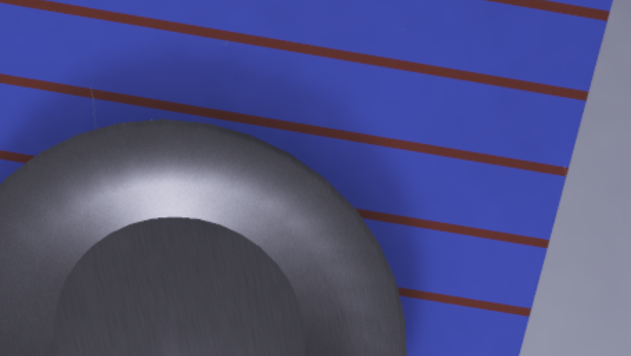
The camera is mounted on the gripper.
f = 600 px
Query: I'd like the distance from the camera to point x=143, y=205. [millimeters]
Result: ~270 mm
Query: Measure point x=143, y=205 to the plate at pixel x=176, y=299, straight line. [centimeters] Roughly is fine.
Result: ~5 cm
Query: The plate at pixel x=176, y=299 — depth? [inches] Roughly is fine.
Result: ~11 in
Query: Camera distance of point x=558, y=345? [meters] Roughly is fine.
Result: ~0.96 m
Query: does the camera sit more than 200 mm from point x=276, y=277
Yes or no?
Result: yes
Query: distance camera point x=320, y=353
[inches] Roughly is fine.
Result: ~11 in
